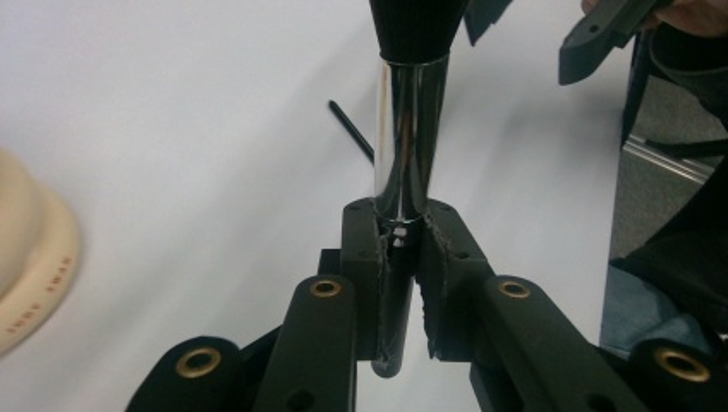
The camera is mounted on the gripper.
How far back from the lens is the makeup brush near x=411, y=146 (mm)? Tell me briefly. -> About 85 millimeters.
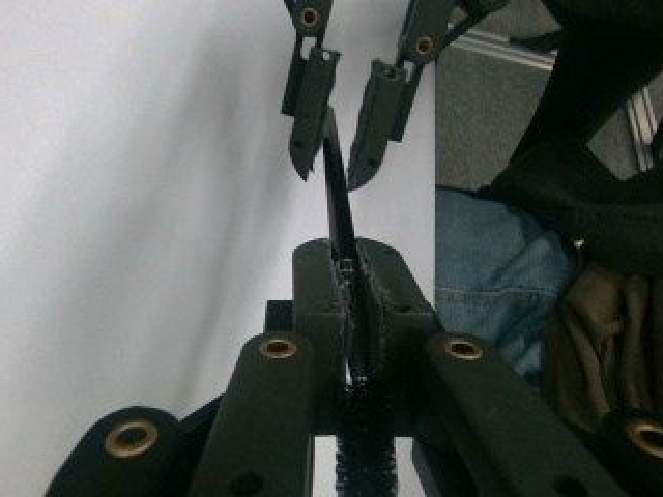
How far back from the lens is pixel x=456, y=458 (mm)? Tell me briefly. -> About 71 millimeters.
